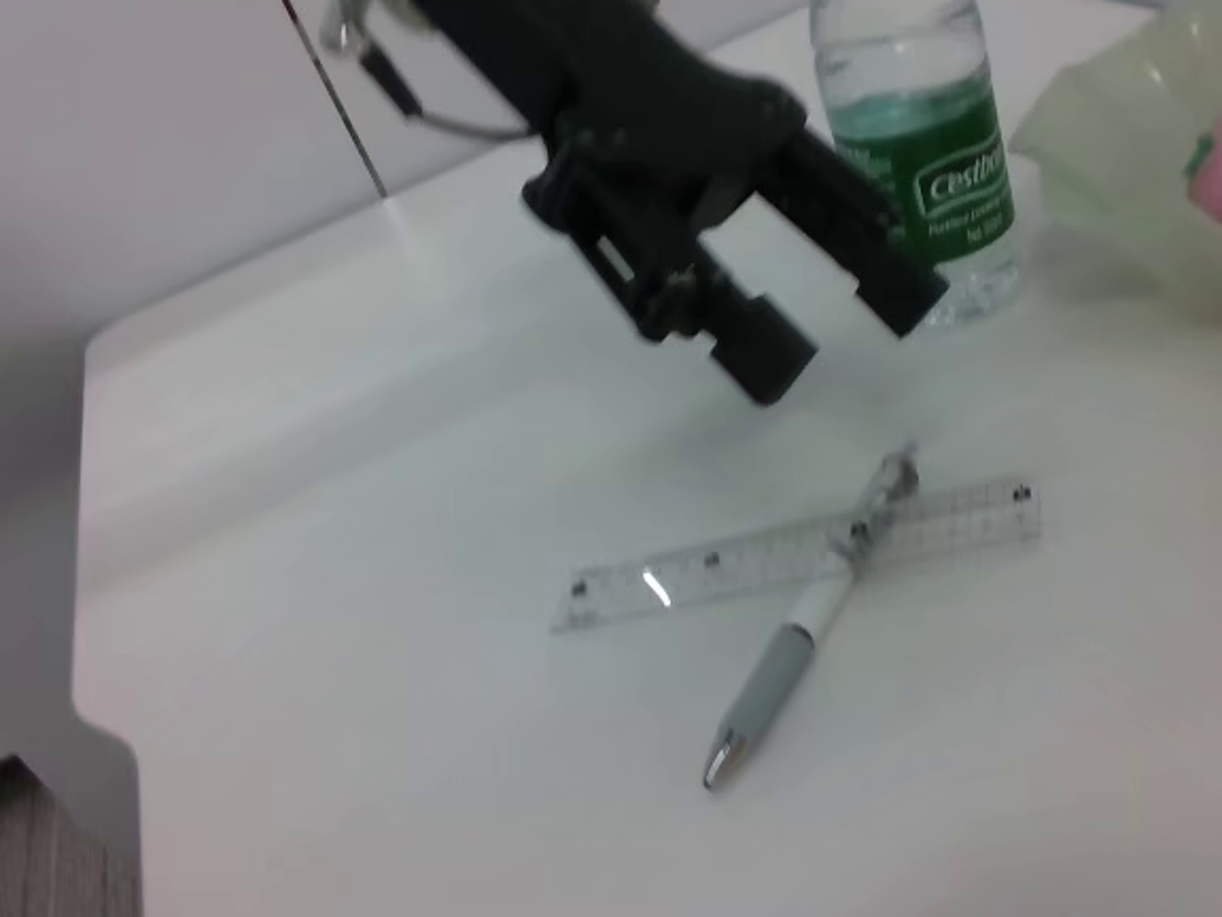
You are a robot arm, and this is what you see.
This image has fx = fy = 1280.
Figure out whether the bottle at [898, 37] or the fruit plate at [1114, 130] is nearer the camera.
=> the bottle
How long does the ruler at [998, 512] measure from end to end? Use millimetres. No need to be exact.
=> around 159 millimeters
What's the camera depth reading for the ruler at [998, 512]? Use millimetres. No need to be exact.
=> around 403 millimeters
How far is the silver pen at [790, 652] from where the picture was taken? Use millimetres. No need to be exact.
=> around 371 millimeters
